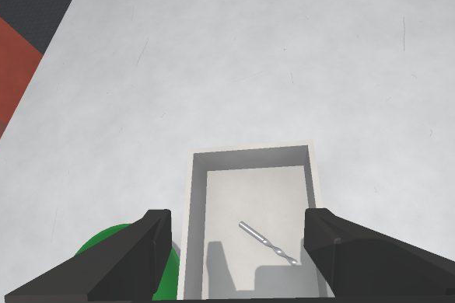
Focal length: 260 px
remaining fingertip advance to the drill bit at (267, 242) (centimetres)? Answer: About 10.7 cm
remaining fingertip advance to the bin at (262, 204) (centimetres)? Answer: About 13.0 cm
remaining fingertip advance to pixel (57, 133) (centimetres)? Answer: About 24.9 cm
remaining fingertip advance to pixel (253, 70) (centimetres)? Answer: About 22.7 cm
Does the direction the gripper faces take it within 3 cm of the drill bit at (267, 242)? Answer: No
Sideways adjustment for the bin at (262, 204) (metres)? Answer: Right: 0.035 m
